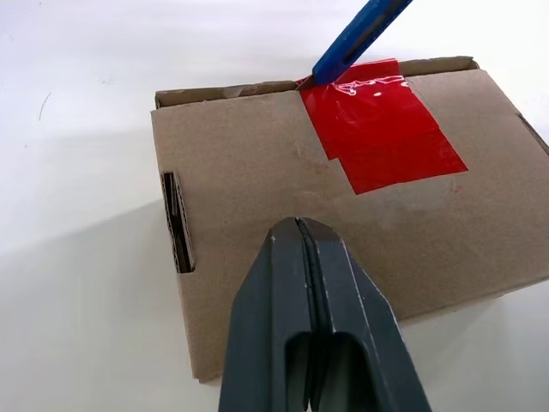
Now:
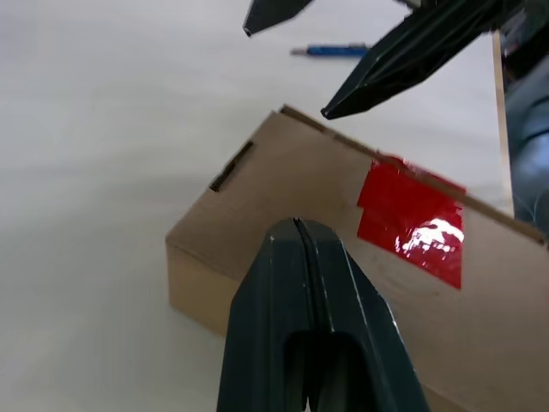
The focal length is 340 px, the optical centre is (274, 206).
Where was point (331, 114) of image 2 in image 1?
moved
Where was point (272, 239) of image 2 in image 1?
on the gripper
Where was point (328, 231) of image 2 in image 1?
on the gripper
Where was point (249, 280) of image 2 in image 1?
on the gripper
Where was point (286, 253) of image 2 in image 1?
on the gripper
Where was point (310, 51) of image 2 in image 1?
out of view
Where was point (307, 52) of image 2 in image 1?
out of view
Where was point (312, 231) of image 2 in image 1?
on the gripper
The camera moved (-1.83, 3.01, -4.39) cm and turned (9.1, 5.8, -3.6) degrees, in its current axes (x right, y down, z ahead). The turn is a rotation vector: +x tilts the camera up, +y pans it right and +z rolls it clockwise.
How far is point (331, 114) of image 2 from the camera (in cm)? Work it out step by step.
Same point in image 1: it moved, so can't triangulate
Depth by eye ≈ 15.3 cm
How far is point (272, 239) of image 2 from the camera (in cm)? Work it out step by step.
Same point in image 1: it moves with the camera, so can't triangulate
Depth by eye ≈ 7.4 cm
